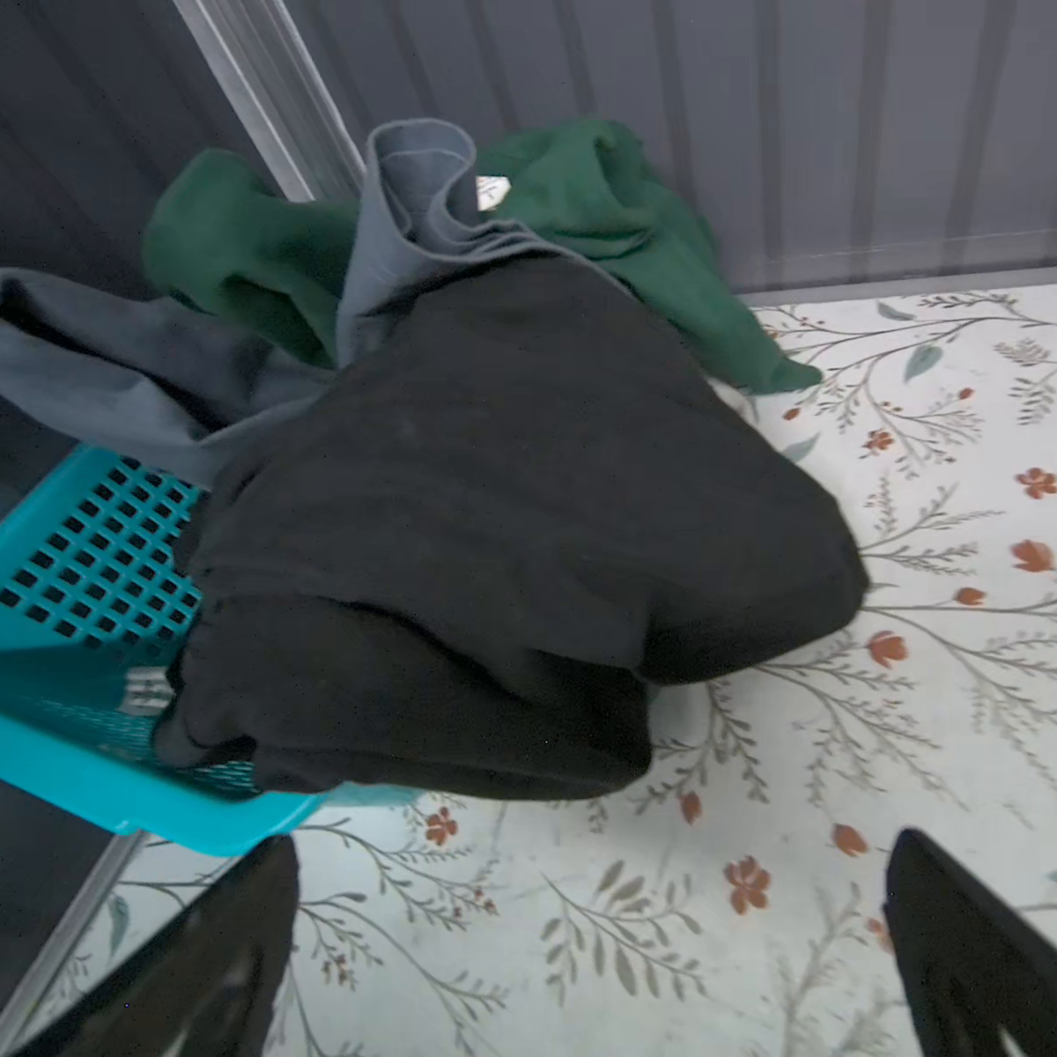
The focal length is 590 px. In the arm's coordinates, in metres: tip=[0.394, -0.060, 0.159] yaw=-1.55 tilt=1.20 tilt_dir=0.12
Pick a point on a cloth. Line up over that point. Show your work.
Cloth: at (521, 522)
Going straight down, the gripper lands at: (695, 986)
Gap right in the image ≈ -0.022 m
Gap up in the image ≈ 0.087 m
Image right, in the arm's axes = (cos(yaw), sin(yaw)) = (cos(-1.55), sin(-1.55)) = (0.021, -1.000)
Image up, in the arm's axes = (-sin(yaw), cos(yaw)) = (1.000, 0.021)
Move = gap right × image right + gap up × image up = -0.022 × (0.021, -1.000) + 0.087 × (1.000, 0.021) = (0.087, 0.024) m
Goal = tip + move = (0.394, -0.060) + (0.087, 0.024) = (0.481, -0.036) m
Distance to move = √(0.087² + 0.024²) = 0.090 m
Lined up to begin with (within 0.02 m)? 0.090 ≥ 0.02, so no
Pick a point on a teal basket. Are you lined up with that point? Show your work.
Teal basket: at (62, 607)
Going straight down, the gripper lands at: (695, 986)
Gap right in the image ≈ -0.298 m
Gap up in the image ≈ 0.153 m
Image right, in the arm's axes = (cos(yaw), sin(yaw)) = (cos(-1.55), sin(-1.55)) = (0.021, -1.000)
Image up, in the arm's axes = (-sin(yaw), cos(yaw)) = (1.000, 0.021)
Move = gap right × image right + gap up × image up = -0.298 × (0.021, -1.000) + 0.153 × (1.000, 0.021) = (0.147, 0.301) m
Goal = tip + move = (0.394, -0.060) + (0.147, 0.301) = (0.541, 0.241) m
Distance to move = √(0.147² + 0.301²) = 0.335 m
Lined up (within 0.02 m)? 0.335 ≥ 0.02, so no
